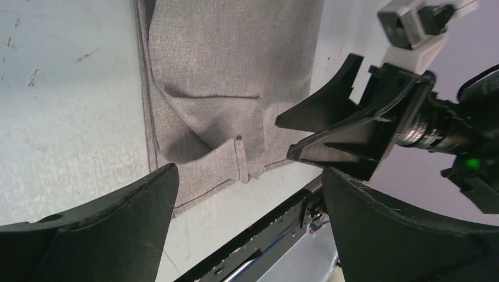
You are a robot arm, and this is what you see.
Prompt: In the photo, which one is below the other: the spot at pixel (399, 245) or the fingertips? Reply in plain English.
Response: In the photo, the spot at pixel (399, 245) is below the fingertips.

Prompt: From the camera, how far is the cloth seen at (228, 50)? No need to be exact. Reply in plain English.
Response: 25 cm, roughly.

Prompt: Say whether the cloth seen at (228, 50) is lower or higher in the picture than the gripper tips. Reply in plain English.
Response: The cloth seen at (228, 50) is higher in the picture.

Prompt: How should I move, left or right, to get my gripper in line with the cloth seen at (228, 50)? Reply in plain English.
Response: Should be left.

